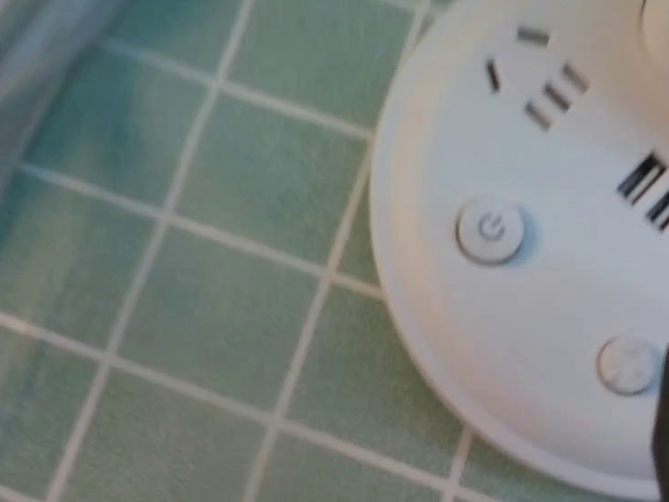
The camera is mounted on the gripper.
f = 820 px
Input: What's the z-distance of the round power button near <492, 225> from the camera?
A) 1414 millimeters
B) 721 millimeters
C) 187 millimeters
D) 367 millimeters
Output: C
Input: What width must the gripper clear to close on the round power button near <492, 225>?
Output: 15 millimeters
